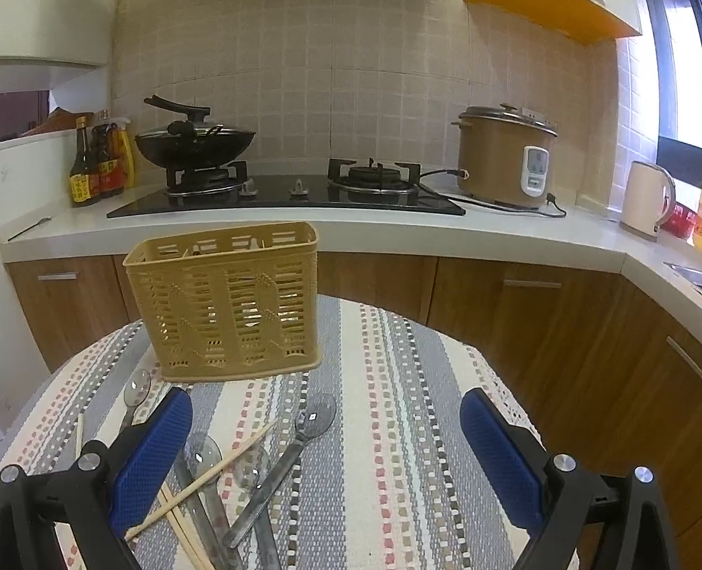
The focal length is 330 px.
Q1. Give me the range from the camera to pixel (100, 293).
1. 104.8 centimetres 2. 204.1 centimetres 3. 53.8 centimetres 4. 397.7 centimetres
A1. 3

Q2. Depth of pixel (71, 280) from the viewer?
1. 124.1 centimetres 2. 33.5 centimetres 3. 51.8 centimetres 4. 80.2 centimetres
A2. 3

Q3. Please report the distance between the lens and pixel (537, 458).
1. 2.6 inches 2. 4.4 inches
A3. 1

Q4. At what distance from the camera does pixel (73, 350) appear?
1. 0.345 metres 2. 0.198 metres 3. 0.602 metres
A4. 3

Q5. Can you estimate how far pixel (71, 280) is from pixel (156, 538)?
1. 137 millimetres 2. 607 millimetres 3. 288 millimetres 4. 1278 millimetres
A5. 2

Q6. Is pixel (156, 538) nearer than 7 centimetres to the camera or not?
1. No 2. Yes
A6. 1

